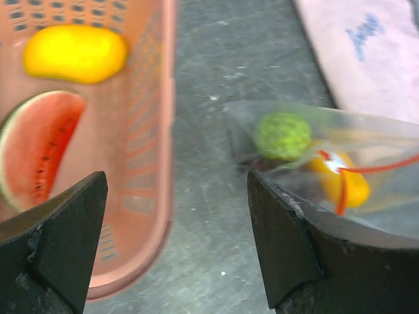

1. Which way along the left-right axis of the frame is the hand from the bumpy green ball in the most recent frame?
Left.
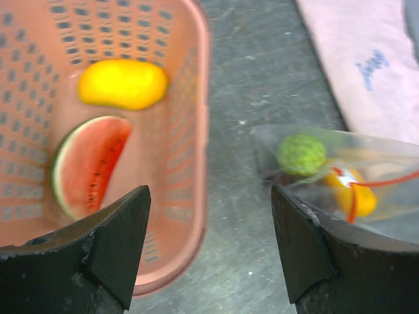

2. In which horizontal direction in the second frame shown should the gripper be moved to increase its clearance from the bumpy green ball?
Left.
